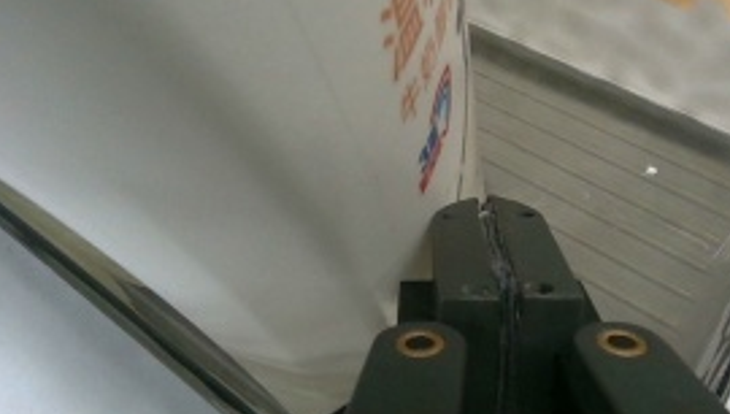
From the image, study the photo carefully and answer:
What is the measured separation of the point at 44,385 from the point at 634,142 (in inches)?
7.74

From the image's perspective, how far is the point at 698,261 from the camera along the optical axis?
162mm

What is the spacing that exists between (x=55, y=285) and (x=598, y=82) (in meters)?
0.193

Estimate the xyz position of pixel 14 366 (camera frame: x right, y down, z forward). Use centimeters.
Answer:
(-10.5, 4.8, 18.9)

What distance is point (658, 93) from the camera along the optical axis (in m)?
0.186

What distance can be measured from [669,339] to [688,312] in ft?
0.033

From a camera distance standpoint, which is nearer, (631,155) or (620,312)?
(620,312)

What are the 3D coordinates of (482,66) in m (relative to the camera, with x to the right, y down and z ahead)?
(0.043, -0.051, 0.211)

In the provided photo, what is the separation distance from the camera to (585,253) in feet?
0.558

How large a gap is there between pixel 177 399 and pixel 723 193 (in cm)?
17.4

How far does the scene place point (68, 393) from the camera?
181mm

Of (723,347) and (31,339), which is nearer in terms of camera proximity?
(723,347)

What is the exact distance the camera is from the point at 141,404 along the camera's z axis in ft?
0.573

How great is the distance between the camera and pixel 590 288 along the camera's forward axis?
0.165 m

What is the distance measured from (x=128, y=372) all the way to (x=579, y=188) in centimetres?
14.8

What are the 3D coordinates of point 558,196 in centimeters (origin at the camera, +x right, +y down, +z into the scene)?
(6.1, -0.3, 18.1)

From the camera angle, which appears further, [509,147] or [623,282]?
[509,147]

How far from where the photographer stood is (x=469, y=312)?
0.253 feet

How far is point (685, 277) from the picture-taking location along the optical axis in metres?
0.161

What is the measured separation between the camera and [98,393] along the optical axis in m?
0.179

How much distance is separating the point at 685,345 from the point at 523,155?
7.6 cm
